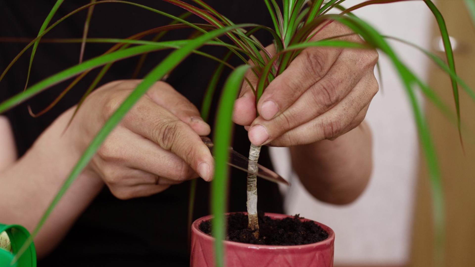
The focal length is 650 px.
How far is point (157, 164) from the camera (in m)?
0.579
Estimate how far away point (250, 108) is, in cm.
51.7
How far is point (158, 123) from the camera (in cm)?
56.2
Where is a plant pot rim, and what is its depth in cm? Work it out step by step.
Pixel: (265, 246)
Edge pixels: (191, 230), (334, 239)
Apparent size = √((334 - 191)² + (239 - 230)²) = 143 px
Real size ≈ 10.8 cm
Depth = focal length × real size / apparent size = 650 × 10.8 / 143 = 49.1 cm
